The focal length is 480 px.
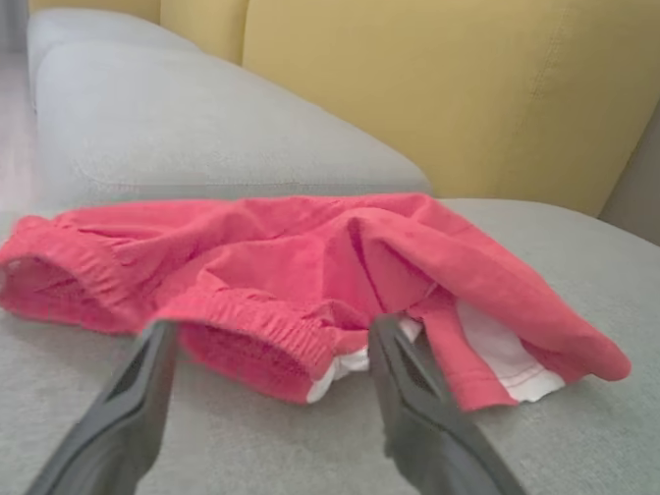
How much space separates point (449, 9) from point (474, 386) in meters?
0.754

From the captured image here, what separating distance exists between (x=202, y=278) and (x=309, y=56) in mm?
1105

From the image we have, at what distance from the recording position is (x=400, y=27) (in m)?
0.927

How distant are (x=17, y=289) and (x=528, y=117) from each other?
2.327 ft

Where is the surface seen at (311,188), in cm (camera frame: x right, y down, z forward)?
(-2.5, -7.9, 65.6)

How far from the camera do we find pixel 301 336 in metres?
0.188

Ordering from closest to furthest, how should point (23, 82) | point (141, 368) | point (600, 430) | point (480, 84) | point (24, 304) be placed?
point (141, 368)
point (24, 304)
point (600, 430)
point (480, 84)
point (23, 82)

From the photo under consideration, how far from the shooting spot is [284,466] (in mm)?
183

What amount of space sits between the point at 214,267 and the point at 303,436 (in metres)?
0.085

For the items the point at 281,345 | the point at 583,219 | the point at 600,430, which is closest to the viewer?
the point at 281,345

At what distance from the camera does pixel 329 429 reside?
20.4cm

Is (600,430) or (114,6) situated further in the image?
(114,6)

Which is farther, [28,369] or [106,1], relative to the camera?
[106,1]

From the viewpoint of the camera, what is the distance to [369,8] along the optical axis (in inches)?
39.64

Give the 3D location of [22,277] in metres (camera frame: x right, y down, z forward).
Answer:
(-0.147, 0.014, 0.213)

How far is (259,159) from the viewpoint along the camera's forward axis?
0.647m

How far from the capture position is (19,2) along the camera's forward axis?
291.2 centimetres

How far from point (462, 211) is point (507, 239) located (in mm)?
77

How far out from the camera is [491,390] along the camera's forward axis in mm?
232

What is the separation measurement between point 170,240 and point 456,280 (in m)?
0.136

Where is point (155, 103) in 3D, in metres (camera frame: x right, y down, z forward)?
(-0.276, -0.229, 0.756)

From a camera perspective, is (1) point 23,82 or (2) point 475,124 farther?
(1) point 23,82

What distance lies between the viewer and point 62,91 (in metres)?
0.854
